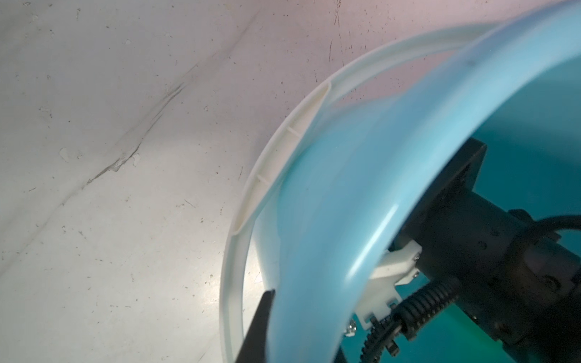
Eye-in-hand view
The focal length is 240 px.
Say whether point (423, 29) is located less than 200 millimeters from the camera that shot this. no
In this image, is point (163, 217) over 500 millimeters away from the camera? no
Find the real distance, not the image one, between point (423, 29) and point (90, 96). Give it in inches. approximately 14.1 inches
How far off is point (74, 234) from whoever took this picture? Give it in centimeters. approximately 21.9 centimeters
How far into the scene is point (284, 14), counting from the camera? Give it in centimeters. approximately 24.1 centimeters
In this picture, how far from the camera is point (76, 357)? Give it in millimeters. approximately 229 millimeters
